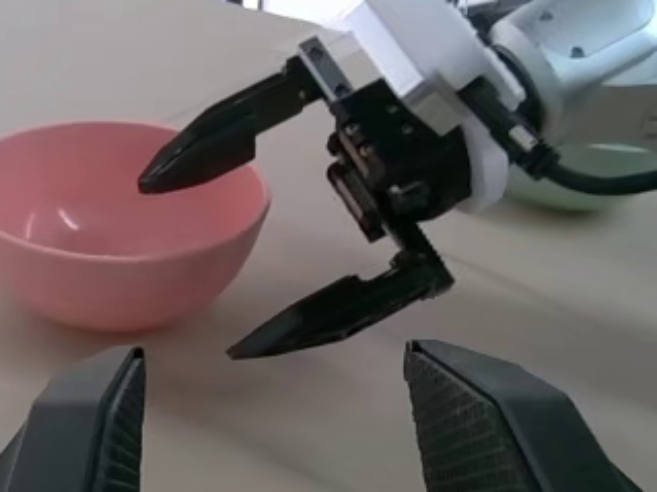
If I'm looking through this camera, how far away is point <573, 110>? Give it in inches. Answer: 12.6 inches, roughly.
Estimate the camera's range to the pink bowl seen at <99, 225>. Give it in inches. Answer: I'd estimate 15.1 inches.
depth of point <431, 71>
Give it in inches. Answer: 10.7 inches or so.
Distance of point <15, 307> relative to the pink bowl seen at <99, 225>? Give it in inches. Answer: I'd say 2.6 inches.
Find the real distance, not the image one, between point <431, 71> and point <97, 412>. Give it in inches. Answer: Somewhere around 8.5 inches.
